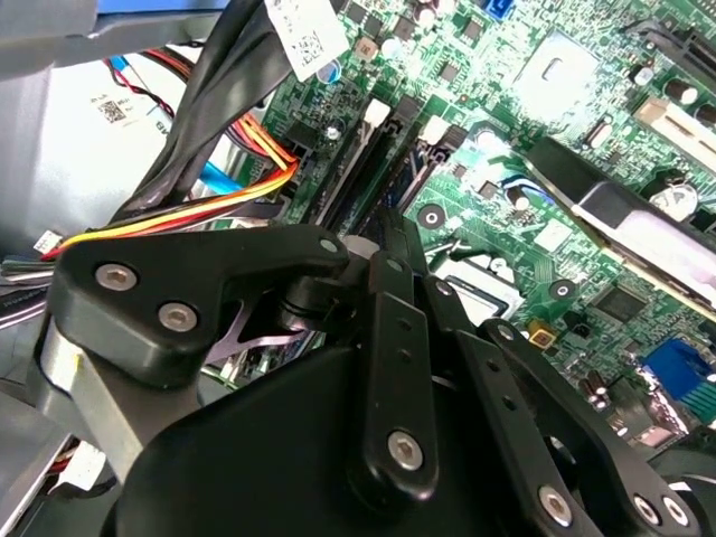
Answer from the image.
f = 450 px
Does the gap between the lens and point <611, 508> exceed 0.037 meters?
yep
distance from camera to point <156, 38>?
approx. 0.097 meters
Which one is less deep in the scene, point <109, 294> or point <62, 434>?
point <109, 294>
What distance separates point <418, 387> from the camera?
approx. 0.080 meters
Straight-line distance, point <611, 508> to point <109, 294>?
approx. 0.098 meters
